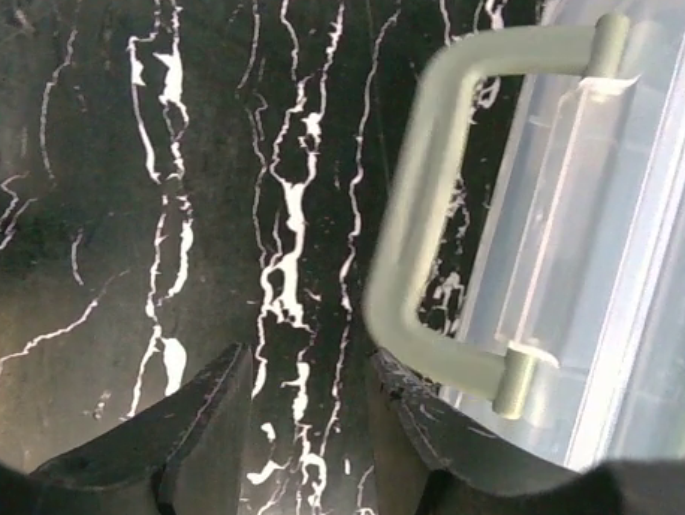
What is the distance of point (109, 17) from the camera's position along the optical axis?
6.65 inches

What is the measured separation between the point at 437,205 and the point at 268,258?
0.073 meters

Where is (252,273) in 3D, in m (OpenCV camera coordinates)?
(-0.036, 0.006, 0.228)

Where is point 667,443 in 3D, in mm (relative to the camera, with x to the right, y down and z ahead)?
(154, 89, 278)

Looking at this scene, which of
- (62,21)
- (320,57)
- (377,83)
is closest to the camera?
(62,21)

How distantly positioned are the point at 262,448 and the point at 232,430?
0.470ft

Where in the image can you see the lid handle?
(425,205)

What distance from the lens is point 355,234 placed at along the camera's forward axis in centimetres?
27.0

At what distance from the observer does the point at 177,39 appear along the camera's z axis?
7.33 inches

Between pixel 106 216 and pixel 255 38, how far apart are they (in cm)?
8.2

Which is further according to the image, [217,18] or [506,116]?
[506,116]

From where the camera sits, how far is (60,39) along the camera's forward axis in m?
0.160

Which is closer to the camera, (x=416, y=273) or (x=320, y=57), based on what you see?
(x=416, y=273)

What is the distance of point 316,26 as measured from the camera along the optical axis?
22.8 cm

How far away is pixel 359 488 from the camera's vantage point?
1.036 feet

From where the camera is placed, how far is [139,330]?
0.645ft

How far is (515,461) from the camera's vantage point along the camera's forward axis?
3.02 inches

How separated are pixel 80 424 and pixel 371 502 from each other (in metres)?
0.194
